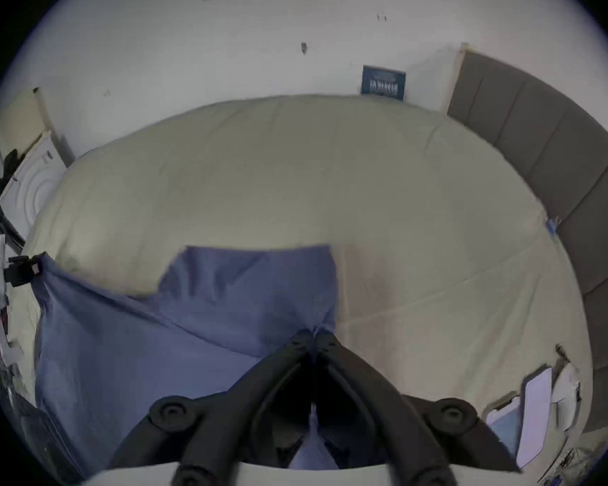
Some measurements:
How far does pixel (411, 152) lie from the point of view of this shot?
34.1 cm
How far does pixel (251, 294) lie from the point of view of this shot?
19.7 cm
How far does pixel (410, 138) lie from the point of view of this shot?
37.5 cm
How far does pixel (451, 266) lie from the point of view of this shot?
20.6 cm
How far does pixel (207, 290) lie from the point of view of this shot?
20.3 cm
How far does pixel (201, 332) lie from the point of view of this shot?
17.9 cm
